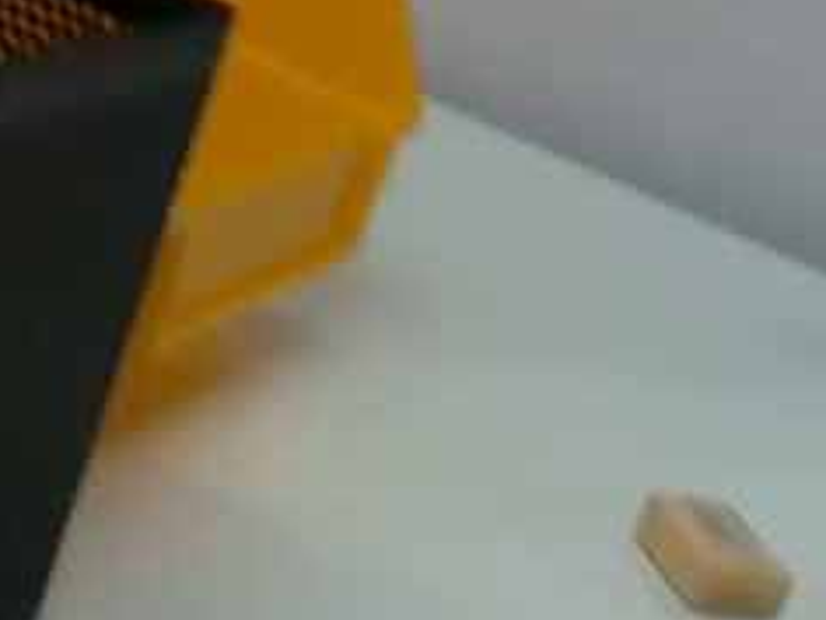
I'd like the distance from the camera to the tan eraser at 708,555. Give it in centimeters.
Looking through the camera, the tan eraser at 708,555 is about 44.7 centimeters away.
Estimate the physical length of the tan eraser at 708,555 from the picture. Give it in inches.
Along its longest axis, the tan eraser at 708,555 measures 1.5 inches.
